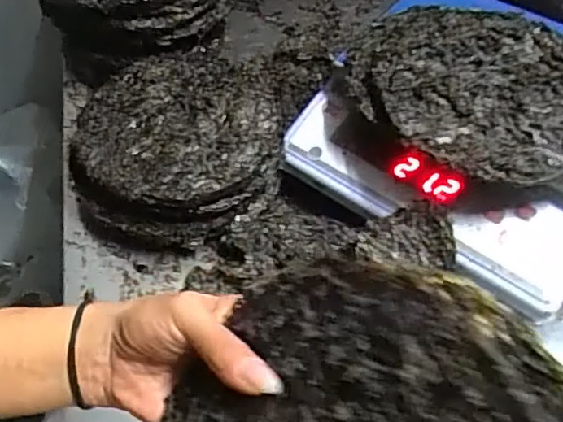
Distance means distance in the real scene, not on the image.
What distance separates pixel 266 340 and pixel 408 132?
0.282 m

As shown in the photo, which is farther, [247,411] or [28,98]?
[28,98]

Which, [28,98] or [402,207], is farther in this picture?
[28,98]

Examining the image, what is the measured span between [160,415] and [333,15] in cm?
65.8

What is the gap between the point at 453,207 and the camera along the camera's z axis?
578mm

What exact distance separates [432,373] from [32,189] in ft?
2.606

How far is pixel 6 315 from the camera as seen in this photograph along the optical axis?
37.7 centimetres

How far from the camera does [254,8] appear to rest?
860 millimetres

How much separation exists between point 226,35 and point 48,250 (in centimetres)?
41.0

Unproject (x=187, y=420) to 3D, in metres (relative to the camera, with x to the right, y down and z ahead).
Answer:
(-0.053, 0.113, 0.337)

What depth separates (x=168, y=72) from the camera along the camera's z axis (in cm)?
65.3

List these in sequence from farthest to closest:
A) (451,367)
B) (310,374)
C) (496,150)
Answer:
(496,150) → (310,374) → (451,367)

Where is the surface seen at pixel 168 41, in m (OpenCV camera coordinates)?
(-0.132, -0.197, 0.675)

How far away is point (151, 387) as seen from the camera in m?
0.356

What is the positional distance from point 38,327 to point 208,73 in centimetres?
36.2

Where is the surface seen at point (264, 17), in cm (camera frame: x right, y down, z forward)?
(-2.5, -27.6, 84.4)

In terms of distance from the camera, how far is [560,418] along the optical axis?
0.258 meters

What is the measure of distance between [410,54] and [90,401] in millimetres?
427

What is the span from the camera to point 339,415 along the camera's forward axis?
0.927ft

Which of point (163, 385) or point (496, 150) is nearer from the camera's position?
point (163, 385)

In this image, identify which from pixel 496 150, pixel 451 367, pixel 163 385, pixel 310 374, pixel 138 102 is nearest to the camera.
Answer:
pixel 451 367

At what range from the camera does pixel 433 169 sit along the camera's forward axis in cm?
59.6

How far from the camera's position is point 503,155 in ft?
1.750
